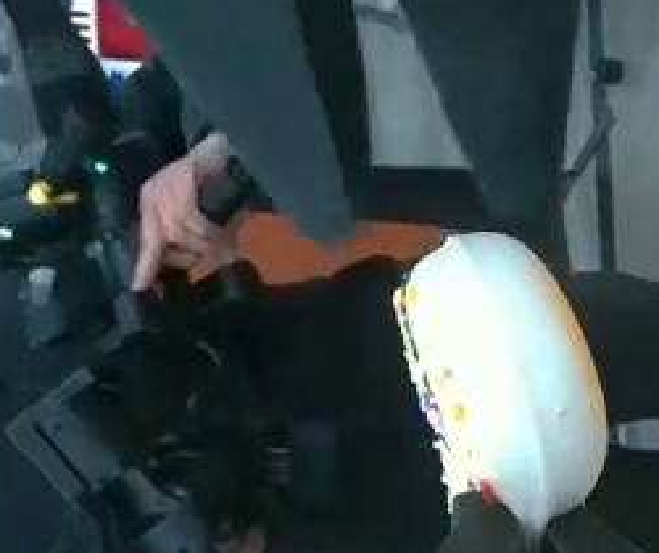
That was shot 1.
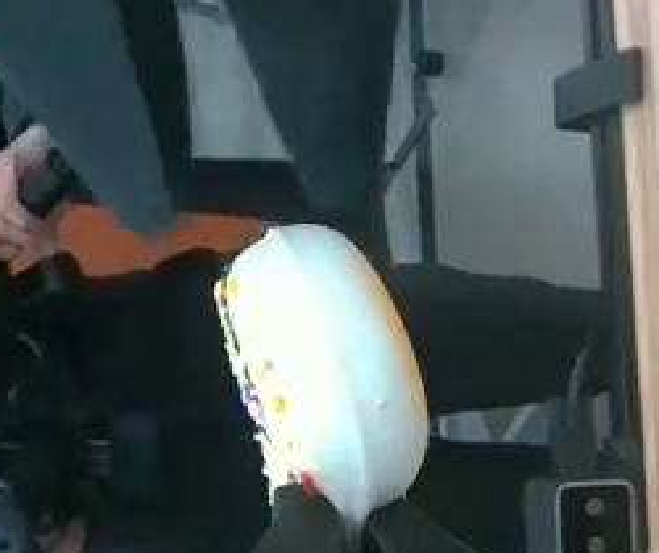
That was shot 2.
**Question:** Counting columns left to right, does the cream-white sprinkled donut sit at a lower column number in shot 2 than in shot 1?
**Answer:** yes

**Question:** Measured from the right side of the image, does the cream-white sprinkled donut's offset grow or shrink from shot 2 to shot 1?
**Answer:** shrink

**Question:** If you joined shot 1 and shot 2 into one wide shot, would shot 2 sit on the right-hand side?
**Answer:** yes

